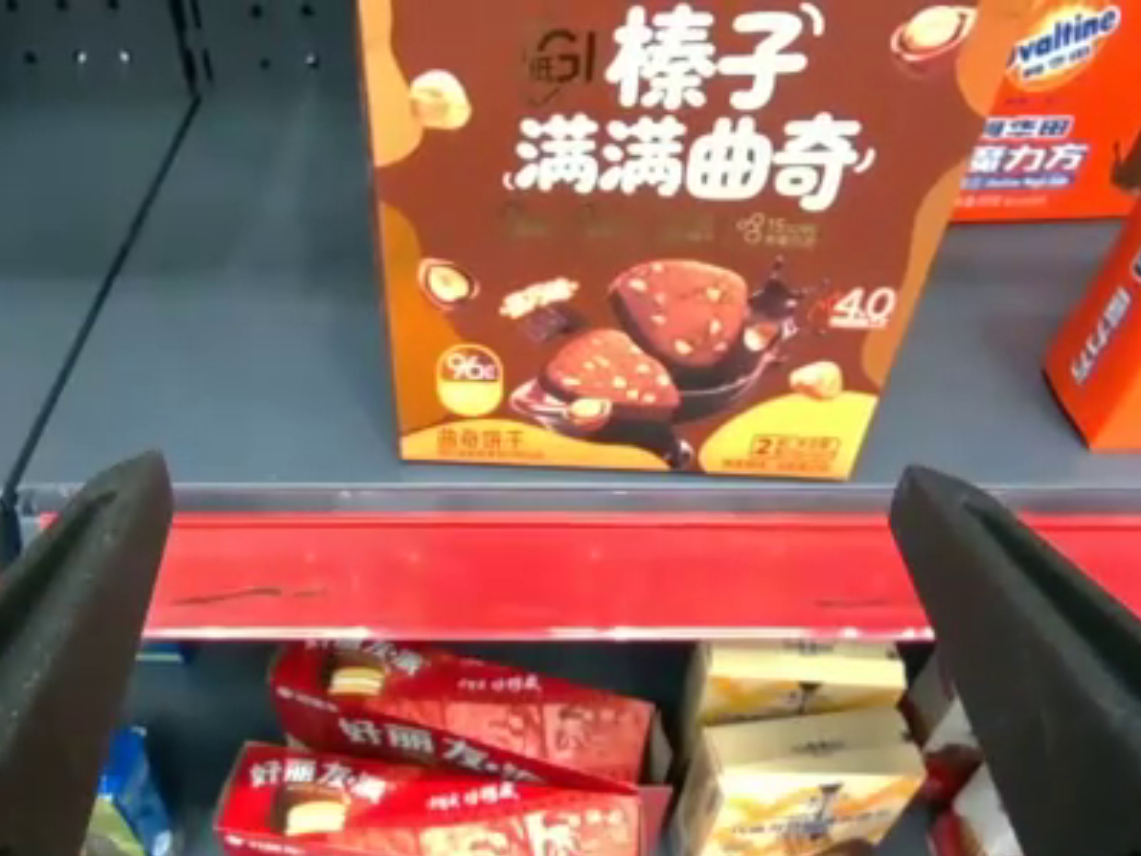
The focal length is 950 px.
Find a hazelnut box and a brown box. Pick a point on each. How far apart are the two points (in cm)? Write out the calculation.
Hazelnut box: pixel (671, 168), depth ≈ 20.8 cm
Brown box: pixel (800, 791), depth ≈ 52.9 cm
Gap across the image ≈ 27.1 cm
Depth gap = 52.9 − 20.8 = 32.1 cm
Total distance = √(gap across the image² + depth gap²) = √(27.1² + 32.1²) = 42.0 cm
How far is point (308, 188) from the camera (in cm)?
41.4
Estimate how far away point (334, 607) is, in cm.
29.5
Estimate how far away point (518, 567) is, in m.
0.285
